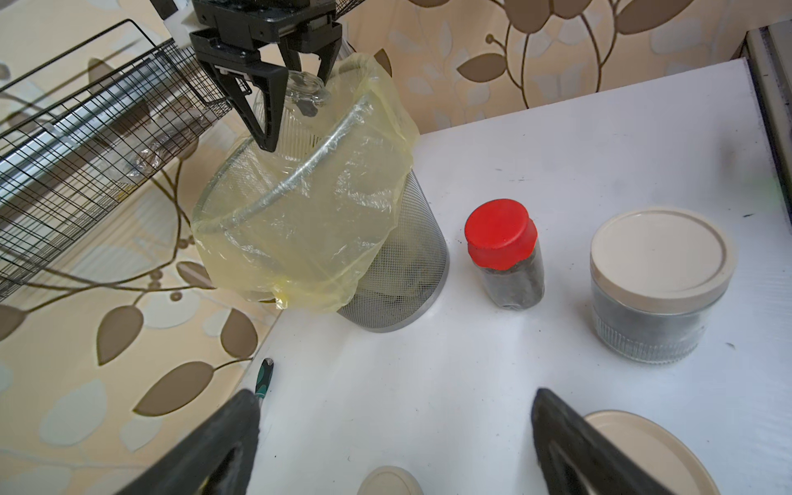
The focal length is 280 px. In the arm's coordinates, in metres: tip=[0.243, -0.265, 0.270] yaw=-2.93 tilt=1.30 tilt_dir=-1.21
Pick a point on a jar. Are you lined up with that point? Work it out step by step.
Jar: pixel (501, 236)
Where the gripper would land, going straight down: (529, 494)
Offset right in the image ≈ 0.054 m, after correcting for the viewing angle (in raw pixels, the point is left of the landing spot)
Offset up in the image ≈ 0.169 m
Image right, in the arm's axes = (cos(yaw), sin(yaw)) = (cos(-2.93), sin(-2.93)) = (-0.978, -0.210)
Image up, in the arm's axes = (-sin(yaw), cos(yaw)) = (0.210, -0.978)
Move = offset right × image right + offset up × image up = 0.054 × (-0.978, -0.210) + 0.169 × (0.210, -0.978) = (-0.017, -0.177) m
Goal = tip + move = (0.243, -0.265) + (-0.017, -0.177) = (0.226, -0.442) m
Distance to move = √((-0.017)² + (-0.177)²) = 0.178 m
Lined up (within 0.02 m)? 0.178 ≥ 0.02, so no
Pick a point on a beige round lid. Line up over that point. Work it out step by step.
Beige round lid: pixel (647, 444)
Where the gripper would land, going straight down: (529, 494)
Offset right in the image ≈ 0.102 m
Offset up in the image ≈ 0.023 m
Image right, in the arm's axes = (cos(yaw), sin(yaw)) = (cos(-2.93), sin(-2.93)) = (-0.978, -0.210)
Image up, in the arm's axes = (-sin(yaw), cos(yaw)) = (0.210, -0.978)
Move = offset right × image right + offset up × image up = 0.102 × (-0.978, -0.210) + 0.023 × (0.210, -0.978) = (-0.095, -0.044) m
Goal = tip + move = (0.243, -0.265) + (-0.095, -0.044) = (0.148, -0.309) m
Distance to move = √((-0.095)² + (-0.044)²) = 0.105 m
Lined up before the move (within 0.02 m)? 0.105 ≥ 0.02, so no
